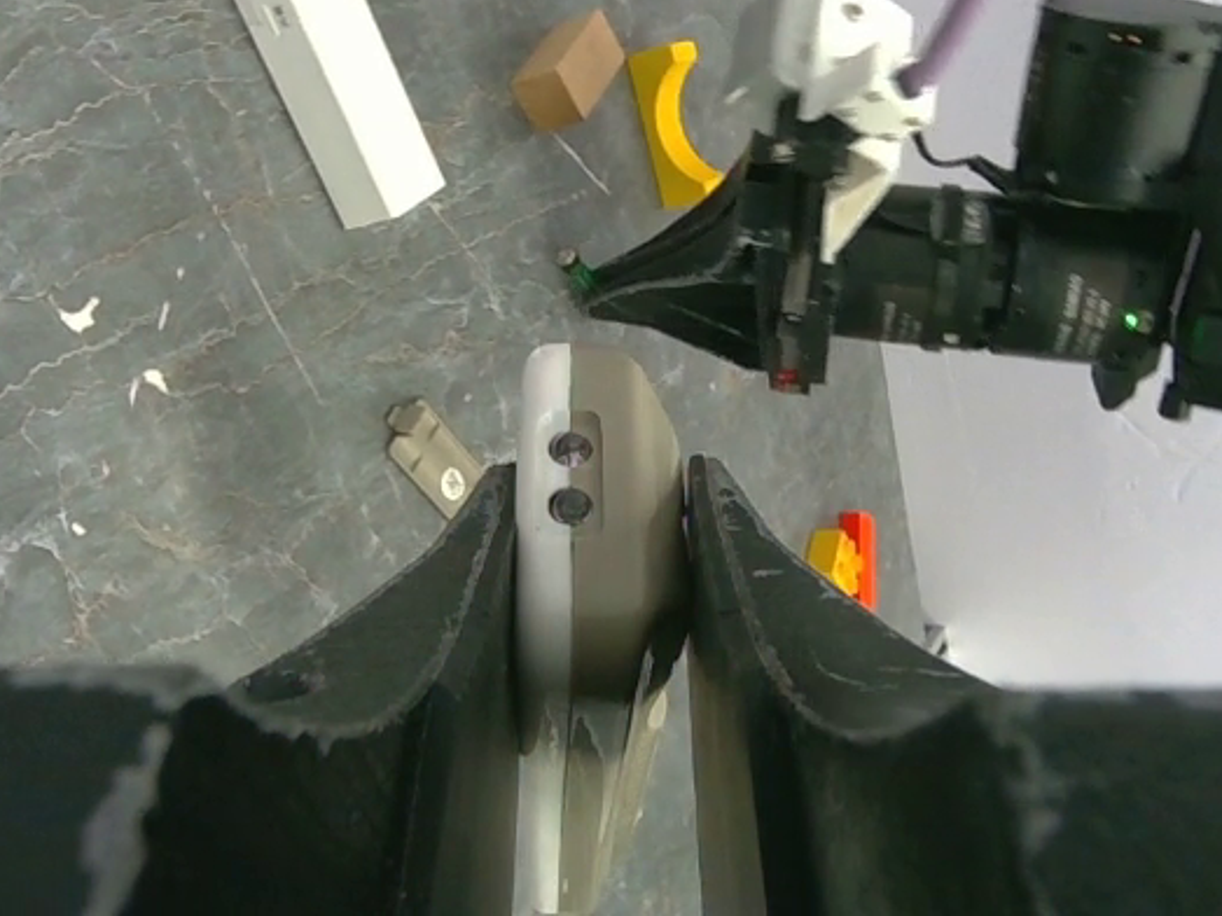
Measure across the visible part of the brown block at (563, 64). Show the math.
Actual size ≈ 3.3 cm
Edge pixels: (539, 44), (602, 97)
Size in pixels = √((602 - 539)² + (97 - 44)²) = 82 px
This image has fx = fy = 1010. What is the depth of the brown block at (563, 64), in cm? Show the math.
Distance from the camera = focal length × actual size / size in pixels = 1010 × 3.3 / 82 = 40.6 cm
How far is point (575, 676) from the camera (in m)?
0.112
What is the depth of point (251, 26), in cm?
29.7
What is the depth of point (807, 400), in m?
0.634
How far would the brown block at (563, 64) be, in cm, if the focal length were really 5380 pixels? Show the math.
Distance from the camera = focal length × actual size / size in pixels = 5380 × 3.3 / 82 = 216.5 cm
